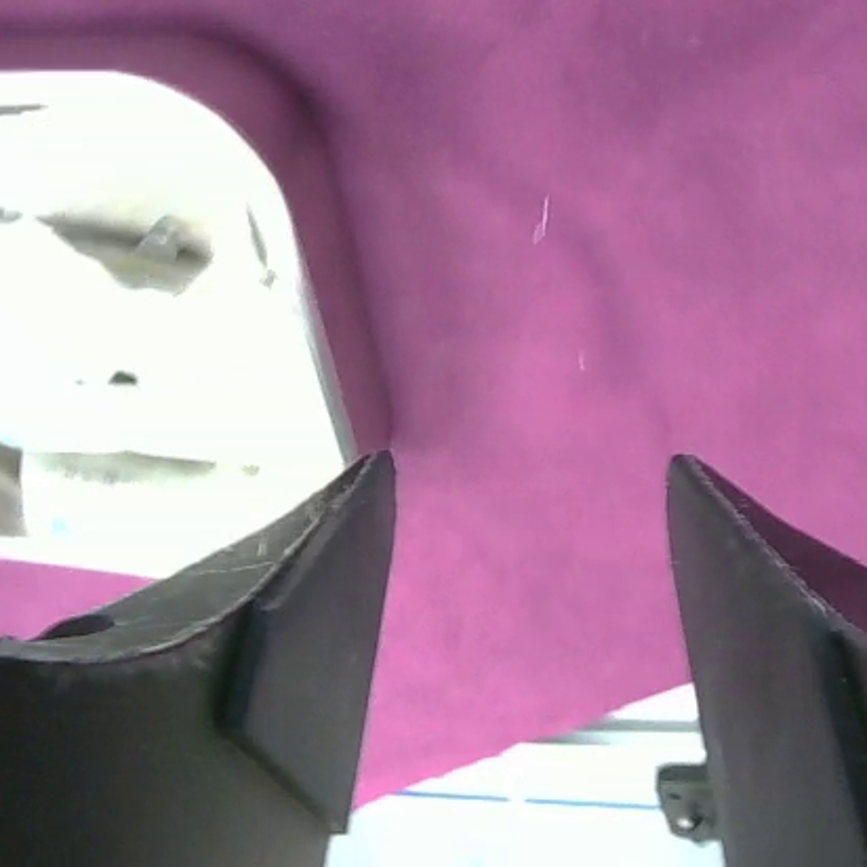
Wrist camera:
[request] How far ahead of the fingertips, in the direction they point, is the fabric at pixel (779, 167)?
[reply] Roughly 7.7 cm.
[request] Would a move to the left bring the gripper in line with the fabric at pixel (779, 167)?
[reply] No.
